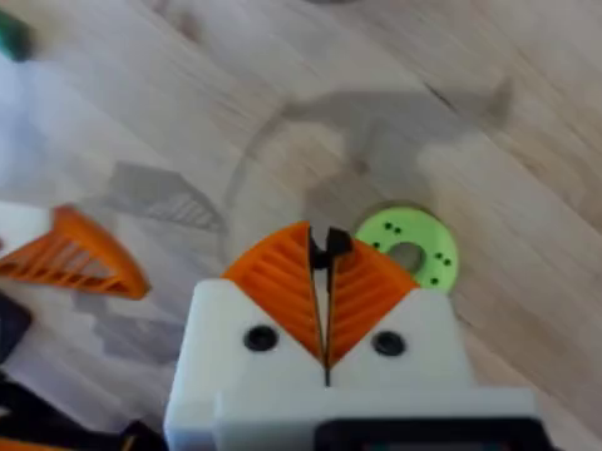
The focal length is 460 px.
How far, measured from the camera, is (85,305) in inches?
16.63

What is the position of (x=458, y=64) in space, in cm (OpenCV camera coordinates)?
(12.5, -12.8, 35.7)

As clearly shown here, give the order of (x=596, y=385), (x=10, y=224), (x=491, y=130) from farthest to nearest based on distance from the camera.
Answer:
(x=596, y=385)
(x=491, y=130)
(x=10, y=224)

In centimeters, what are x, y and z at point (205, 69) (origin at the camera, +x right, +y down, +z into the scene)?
(-7.6, -12.5, 36.7)

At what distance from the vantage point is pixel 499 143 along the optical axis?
1.214 ft

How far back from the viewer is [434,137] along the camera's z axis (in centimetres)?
37.1

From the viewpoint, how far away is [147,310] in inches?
16.55

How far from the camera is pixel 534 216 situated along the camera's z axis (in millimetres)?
382

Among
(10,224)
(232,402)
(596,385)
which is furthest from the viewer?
(596,385)

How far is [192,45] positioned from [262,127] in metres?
0.08

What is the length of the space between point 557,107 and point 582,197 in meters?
0.08

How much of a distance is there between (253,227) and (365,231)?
0.10 m

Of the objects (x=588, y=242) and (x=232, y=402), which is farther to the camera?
(x=588, y=242)

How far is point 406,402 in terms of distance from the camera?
0.11m

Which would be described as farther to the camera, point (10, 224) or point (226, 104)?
point (226, 104)

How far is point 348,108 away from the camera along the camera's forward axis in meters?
0.37

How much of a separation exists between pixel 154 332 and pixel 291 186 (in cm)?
18.6

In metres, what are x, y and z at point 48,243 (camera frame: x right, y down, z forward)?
(-0.124, 0.009, 0.229)

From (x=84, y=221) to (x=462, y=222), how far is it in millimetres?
289

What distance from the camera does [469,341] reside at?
41.0 centimetres

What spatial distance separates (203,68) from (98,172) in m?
0.13

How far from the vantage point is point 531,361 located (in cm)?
41.1

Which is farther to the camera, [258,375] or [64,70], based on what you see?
[64,70]
